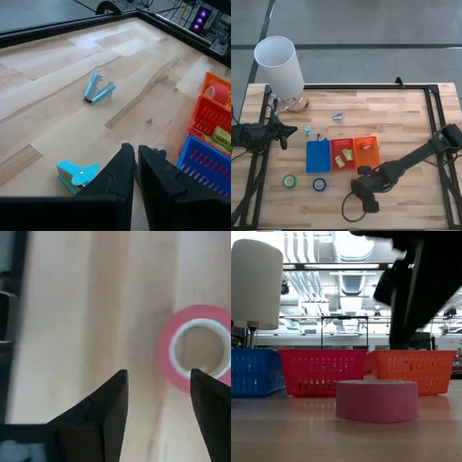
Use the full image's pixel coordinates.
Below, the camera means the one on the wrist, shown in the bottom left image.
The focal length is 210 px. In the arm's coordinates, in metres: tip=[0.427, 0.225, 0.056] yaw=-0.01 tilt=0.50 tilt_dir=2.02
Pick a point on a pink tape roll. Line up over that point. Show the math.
Pink tape roll: at (203, 349)
Spot straight below the gripper: (174, 377)
Gap right in the picture ≈ 0.022 m
Gap up in the picture ≈ 0.020 m
Picture right, in the arm's axes = (cos(yaw), sin(yaw)) = (cos(-0.01), sin(-0.01)) = (1.000, -0.010)
Picture up, in the arm's axes = (-sin(yaw), cos(yaw)) = (0.010, 1.000)
Move = gap right × picture right + gap up × picture up = 0.022 × (1.000, -0.010) + 0.020 × (0.010, 1.000) = (0.022, 0.020) m
New position = tip + move = (0.427, 0.225) + (0.022, 0.020) = (0.449, 0.245) m
Length of the move = √(0.022² + 0.020²) = 0.030 m
Lined up to begin with (within 0.02 m)? 0.030 ≥ 0.02, so no
